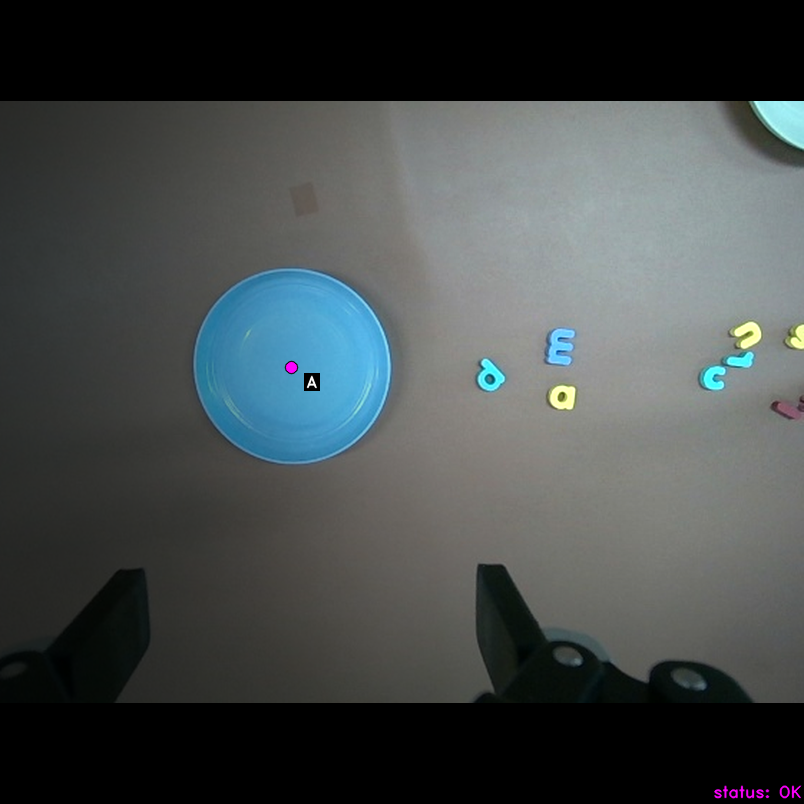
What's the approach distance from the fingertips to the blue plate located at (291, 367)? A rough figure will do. 0.41 m
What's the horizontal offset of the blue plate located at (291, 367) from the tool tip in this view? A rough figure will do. left: 0.05 m
